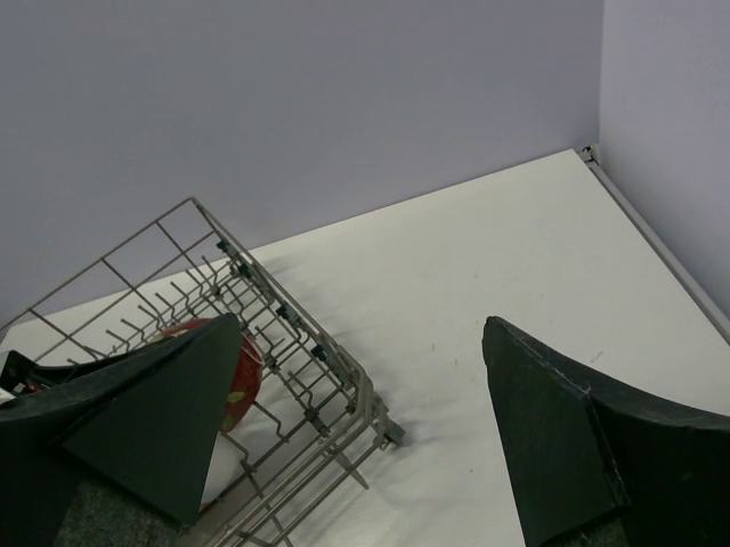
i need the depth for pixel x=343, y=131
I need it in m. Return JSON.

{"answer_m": 0.655}

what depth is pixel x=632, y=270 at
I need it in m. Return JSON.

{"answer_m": 0.532}

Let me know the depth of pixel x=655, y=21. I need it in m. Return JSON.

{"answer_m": 0.482}

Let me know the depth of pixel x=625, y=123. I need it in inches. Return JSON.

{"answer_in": 23.9}

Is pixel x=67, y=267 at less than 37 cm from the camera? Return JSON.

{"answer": false}

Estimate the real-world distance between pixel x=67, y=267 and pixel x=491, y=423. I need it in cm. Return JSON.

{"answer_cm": 74.1}

